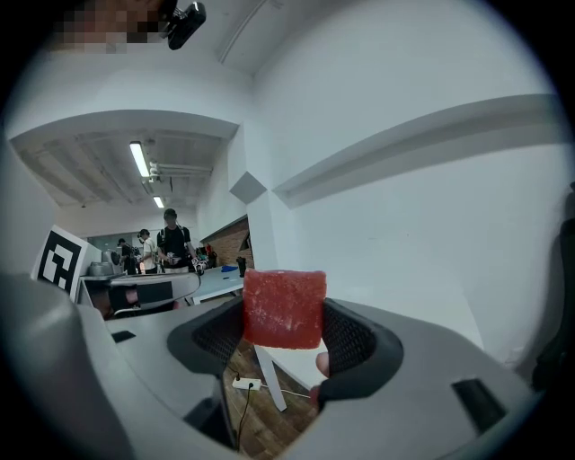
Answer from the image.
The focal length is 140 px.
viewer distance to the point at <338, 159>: 642 mm
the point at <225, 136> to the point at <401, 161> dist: 1392 mm
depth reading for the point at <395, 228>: 545 mm
